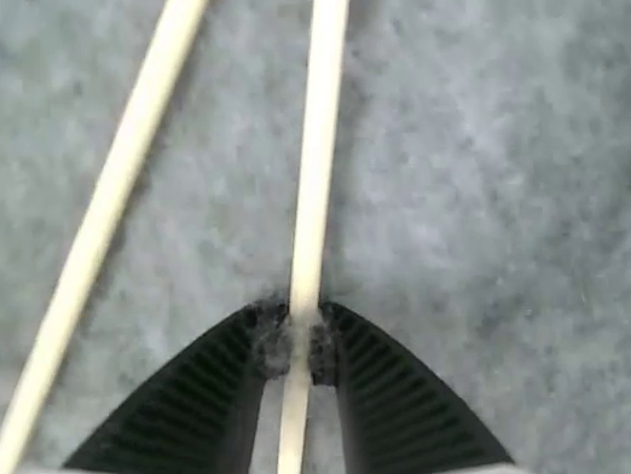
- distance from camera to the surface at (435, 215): 0.12 m
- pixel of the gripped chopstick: (317, 151)
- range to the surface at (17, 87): 0.10 m
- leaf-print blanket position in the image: not found
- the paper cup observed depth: no paper cup visible
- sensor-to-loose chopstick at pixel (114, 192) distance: 0.11 m
